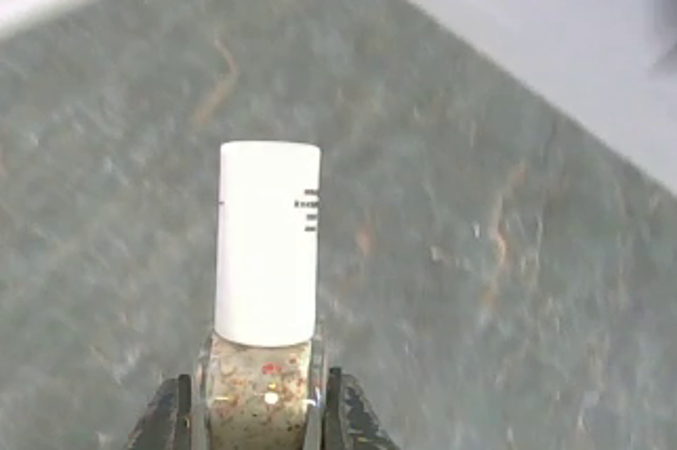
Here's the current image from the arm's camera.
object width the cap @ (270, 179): 0.6 in
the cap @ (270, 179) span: 1.2 in
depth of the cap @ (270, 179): 4.9 in
